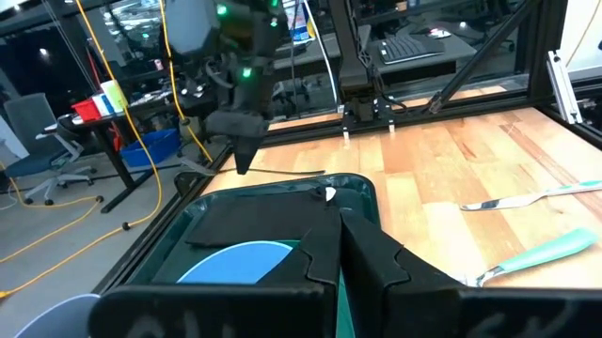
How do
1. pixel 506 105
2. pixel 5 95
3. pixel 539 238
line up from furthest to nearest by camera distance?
pixel 5 95 → pixel 506 105 → pixel 539 238

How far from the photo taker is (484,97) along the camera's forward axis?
733 mm

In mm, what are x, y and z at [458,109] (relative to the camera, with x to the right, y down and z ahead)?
(365, -149, 715)

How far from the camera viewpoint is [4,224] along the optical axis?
346.9 cm

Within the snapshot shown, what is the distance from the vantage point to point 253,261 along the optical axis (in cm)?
34.3

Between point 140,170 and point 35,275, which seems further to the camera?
point 140,170

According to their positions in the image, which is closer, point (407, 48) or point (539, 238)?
point (539, 238)

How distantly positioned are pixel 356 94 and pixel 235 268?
0.536 metres

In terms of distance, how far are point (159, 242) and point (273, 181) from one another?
246 millimetres

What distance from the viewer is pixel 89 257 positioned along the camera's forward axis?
2.467 meters

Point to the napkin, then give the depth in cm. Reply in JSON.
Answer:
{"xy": [254, 221], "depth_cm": 52.1}

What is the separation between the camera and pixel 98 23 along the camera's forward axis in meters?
4.287

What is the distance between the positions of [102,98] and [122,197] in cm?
130.0

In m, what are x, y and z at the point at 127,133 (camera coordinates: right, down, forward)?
(-2.206, -0.484, 3.783)

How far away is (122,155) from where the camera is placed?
145.27 inches

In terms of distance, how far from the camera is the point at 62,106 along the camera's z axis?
4599mm

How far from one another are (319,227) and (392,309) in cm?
3.5

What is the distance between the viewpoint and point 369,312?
7.1cm
